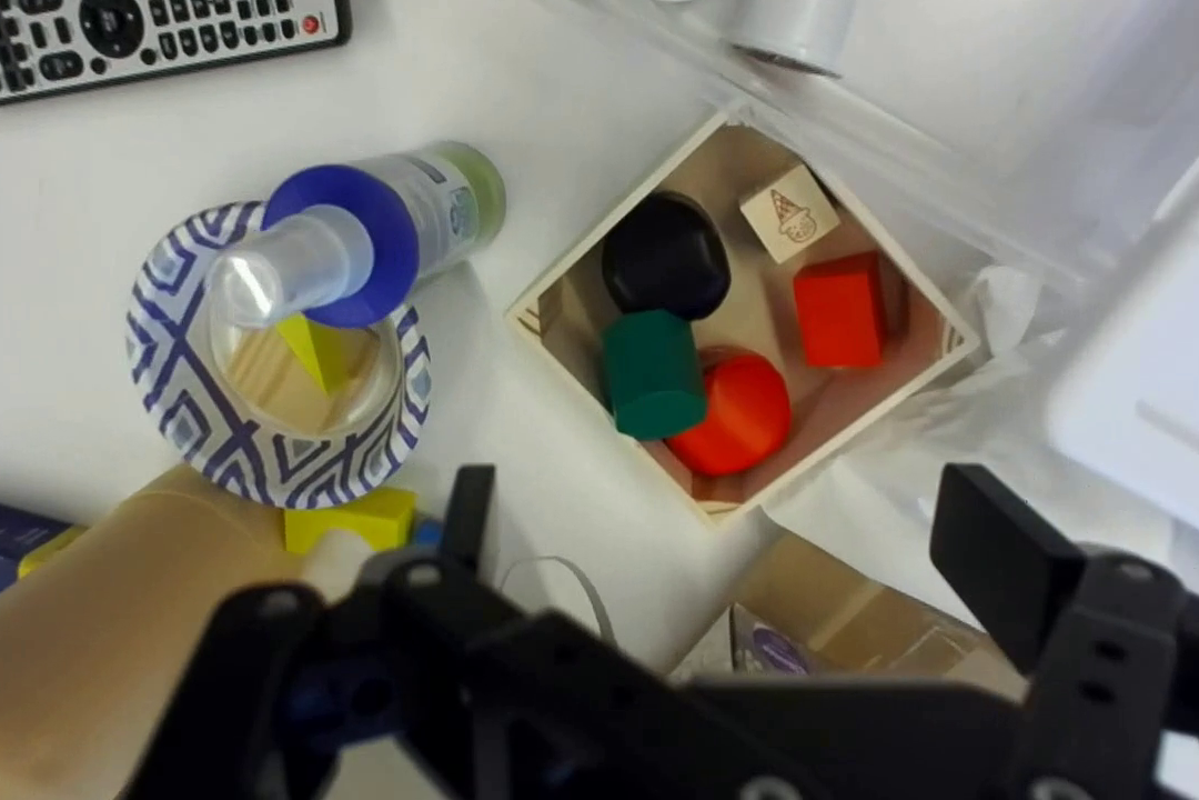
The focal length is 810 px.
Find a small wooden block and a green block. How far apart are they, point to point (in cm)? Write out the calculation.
Small wooden block: at (791, 215), depth ≈ 33.7 cm
Green block: at (654, 373), depth ≈ 31.7 cm
Difference in the image plane ≈ 8.9 cm
Depth difference = 33.7 - 31.7 = 2.0 cm
Straight-line distance = √(difference in the image plane² + depth difference²) = √(8.9² + 2.0²) = 9.1 cm
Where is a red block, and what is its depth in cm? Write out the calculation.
Position in the image: (837, 311)
Edges: (836, 258), (844, 368)
Span in pixels = √((844 - 836)² + (368 - 258)²) = 110 px
Actual span ≈ 4.7 cm
Depth = focal length × actual span / span in pixels = 810 × 4.7 / 110 = 34.6 cm
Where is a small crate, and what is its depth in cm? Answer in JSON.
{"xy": [761, 302], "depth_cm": 36.9}
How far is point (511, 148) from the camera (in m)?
0.36
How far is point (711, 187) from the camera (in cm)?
35.6
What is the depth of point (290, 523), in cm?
40.7
